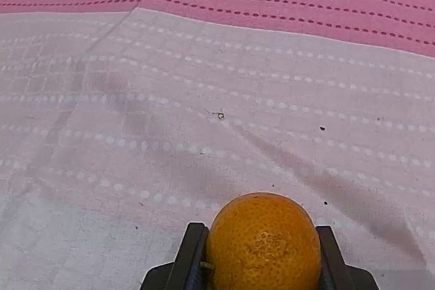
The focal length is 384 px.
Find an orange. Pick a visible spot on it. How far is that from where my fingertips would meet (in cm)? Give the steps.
Where the fingertips would meet: pixel (258, 241), depth ≈ 12.9 cm
Orange: pixel (264, 267), depth ≈ 9.1 cm
Forward = object depth − fingertip depth = 9.1 − 12.9 = -3.8 cm
Right of the fingertips ≈ 0.1 cm
Down from the fingertips ≈ -0.4 cm
Total distance = √(forward² + right² + down²) = √((-3.8)² + 0.1² + (-0.4)²) = 3.8 cm
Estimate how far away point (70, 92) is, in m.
0.17
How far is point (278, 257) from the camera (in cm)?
9.1
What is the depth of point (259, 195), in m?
0.11
